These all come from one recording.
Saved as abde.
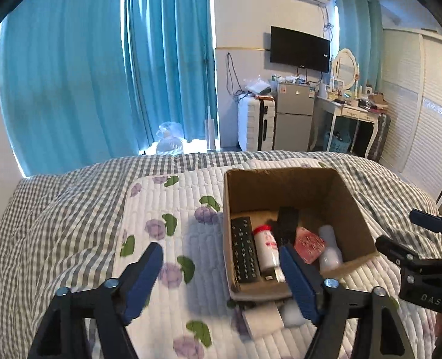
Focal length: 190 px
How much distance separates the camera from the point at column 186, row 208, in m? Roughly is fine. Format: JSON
{"value_m": 0.37}
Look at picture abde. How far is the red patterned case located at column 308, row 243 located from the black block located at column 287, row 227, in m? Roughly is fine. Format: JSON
{"value_m": 0.05}
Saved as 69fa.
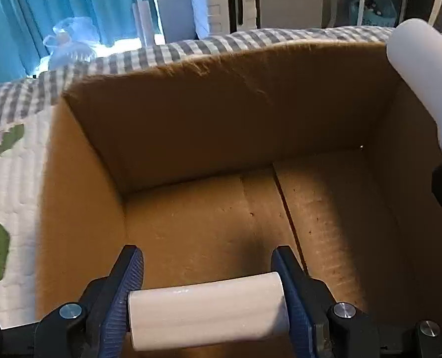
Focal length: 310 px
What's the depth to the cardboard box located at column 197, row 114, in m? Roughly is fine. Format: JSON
{"value_m": 0.17}
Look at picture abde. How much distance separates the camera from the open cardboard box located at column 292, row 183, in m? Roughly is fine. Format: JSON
{"value_m": 0.33}
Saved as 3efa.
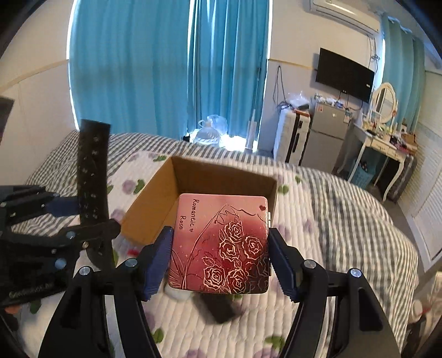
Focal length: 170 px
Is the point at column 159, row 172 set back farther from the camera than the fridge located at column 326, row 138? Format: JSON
{"value": false}
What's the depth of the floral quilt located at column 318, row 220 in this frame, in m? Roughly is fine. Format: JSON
{"value_m": 0.37}
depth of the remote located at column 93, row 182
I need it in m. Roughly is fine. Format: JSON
{"value_m": 0.11}
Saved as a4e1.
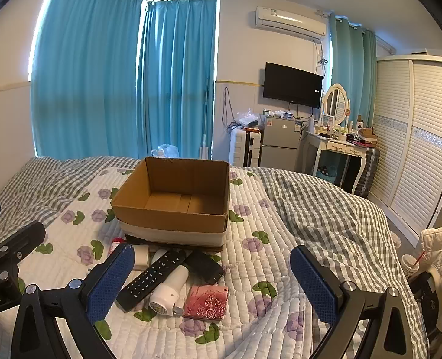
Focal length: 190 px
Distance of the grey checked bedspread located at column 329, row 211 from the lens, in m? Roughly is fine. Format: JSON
{"value_m": 0.42}
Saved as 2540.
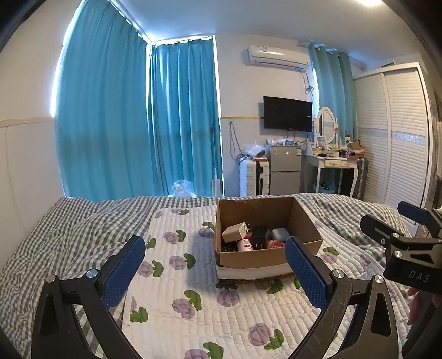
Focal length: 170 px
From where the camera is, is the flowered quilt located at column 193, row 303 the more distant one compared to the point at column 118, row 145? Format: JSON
{"value": false}
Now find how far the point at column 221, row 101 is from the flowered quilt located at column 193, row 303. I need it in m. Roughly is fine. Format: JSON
{"value_m": 2.21}
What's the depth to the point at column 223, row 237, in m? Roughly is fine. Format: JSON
{"value_m": 0.42}
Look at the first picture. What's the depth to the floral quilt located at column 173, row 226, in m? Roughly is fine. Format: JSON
{"value_m": 0.34}
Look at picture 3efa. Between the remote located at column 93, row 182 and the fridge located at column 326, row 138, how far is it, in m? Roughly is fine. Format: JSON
{"value_m": 1.83}
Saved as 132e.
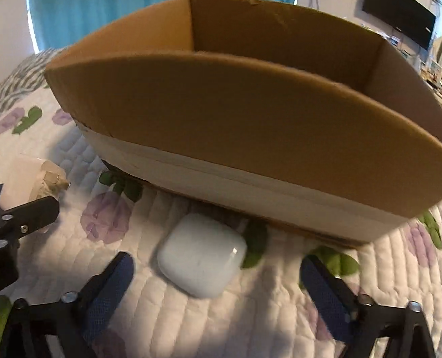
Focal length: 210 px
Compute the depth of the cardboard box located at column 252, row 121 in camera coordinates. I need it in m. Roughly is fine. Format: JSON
{"value_m": 0.06}
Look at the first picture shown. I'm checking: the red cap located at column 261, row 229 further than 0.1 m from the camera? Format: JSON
{"value": true}
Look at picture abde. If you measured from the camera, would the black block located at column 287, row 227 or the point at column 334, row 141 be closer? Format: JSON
{"value": "black block located at column 287, row 227"}
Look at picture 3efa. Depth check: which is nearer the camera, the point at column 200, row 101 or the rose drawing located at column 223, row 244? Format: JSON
{"value": "rose drawing located at column 223, row 244"}
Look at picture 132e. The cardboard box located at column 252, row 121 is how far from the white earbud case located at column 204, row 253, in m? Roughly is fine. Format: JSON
{"value_m": 0.08}
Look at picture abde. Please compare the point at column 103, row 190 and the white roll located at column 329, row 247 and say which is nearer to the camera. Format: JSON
{"value": "white roll located at column 329, row 247"}
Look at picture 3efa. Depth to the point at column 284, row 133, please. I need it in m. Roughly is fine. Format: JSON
{"value_m": 1.54}
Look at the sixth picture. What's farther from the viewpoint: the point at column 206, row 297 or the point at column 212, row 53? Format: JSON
{"value": "point at column 212, row 53"}
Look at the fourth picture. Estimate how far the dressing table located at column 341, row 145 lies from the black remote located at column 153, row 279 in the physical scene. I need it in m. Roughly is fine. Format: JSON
{"value_m": 2.10}
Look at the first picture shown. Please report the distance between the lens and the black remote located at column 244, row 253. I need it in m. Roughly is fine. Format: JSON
{"value_m": 0.29}
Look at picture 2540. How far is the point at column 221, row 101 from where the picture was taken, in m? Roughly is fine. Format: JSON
{"value_m": 2.00}
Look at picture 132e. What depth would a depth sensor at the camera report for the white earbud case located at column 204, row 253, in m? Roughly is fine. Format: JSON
{"value_m": 0.11}
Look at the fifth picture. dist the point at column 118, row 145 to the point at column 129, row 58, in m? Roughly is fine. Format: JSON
{"value_m": 1.04}
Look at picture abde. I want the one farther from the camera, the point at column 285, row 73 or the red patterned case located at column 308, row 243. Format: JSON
{"value": "point at column 285, row 73"}
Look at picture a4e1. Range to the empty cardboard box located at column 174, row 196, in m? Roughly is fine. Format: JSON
{"value_m": 0.49}
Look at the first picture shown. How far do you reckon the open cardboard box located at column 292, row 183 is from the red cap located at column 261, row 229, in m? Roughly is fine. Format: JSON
{"value_m": 0.10}
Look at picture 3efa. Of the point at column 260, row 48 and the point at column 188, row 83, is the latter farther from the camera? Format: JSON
{"value": true}
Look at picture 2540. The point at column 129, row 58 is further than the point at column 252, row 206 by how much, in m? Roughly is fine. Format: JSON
{"value_m": 0.82}
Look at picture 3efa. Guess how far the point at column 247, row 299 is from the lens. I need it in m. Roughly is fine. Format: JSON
{"value_m": 0.25}
